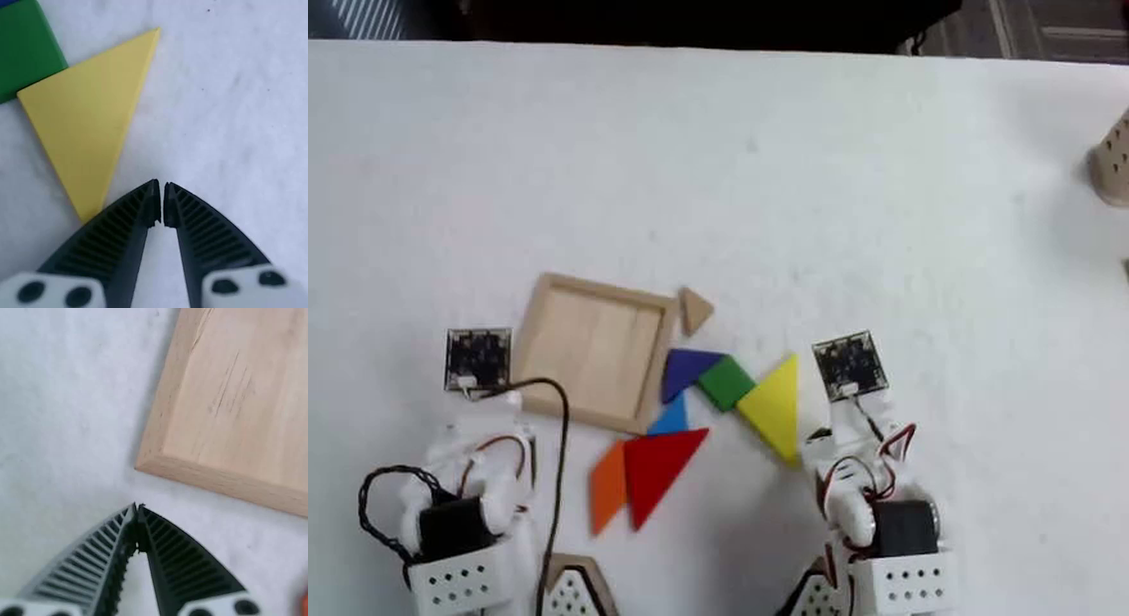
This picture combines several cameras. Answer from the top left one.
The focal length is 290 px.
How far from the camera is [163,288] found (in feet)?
0.445

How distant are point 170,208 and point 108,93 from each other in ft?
0.205

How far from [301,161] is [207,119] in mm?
51

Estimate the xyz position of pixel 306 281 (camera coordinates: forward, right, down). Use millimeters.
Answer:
(134, 74, 62)

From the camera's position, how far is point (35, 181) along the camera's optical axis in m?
0.140

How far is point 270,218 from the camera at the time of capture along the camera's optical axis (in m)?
0.136

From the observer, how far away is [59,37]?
14.5 cm

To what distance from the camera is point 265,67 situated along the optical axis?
141 mm

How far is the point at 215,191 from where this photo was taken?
0.451ft

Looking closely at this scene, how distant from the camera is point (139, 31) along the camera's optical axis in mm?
144

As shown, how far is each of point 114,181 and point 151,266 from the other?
4.3 centimetres

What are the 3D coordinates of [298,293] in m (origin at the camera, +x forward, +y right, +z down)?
(0.070, 0.036, 0.035)

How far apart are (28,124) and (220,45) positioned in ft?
0.328

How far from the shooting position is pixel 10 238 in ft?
0.453

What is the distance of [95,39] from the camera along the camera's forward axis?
144mm

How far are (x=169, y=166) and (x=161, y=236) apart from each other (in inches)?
1.31

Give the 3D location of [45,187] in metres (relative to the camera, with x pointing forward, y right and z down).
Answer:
(0.139, -0.050, 0.015)
